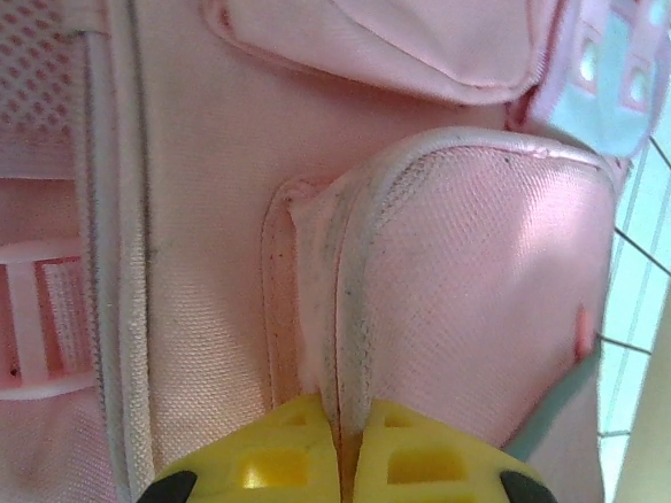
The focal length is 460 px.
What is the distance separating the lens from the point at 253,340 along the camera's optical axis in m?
0.108

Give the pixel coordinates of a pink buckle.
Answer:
(20,312)

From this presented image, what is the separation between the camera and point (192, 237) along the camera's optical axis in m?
0.096

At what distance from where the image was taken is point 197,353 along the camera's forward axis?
0.098m

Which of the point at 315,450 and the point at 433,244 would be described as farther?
the point at 433,244

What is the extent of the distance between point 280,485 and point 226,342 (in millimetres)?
39

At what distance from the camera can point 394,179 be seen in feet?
0.286

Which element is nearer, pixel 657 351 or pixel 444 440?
pixel 444 440

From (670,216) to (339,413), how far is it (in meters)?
0.593

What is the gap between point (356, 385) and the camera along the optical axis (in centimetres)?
8.3

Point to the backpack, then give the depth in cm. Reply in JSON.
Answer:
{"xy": [468, 267], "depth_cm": 10.7}

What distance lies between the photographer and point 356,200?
85mm

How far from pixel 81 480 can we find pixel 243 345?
0.150ft

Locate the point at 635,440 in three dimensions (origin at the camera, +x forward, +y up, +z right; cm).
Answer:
(58.4, -24.4, 38.7)

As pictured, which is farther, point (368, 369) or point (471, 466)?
point (368, 369)

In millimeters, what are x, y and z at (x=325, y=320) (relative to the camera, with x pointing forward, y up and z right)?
(85, -13, -2)

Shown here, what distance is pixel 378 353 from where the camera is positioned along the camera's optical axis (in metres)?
0.092

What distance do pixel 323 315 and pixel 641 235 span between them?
50.2 centimetres

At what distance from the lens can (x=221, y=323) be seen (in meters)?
0.102
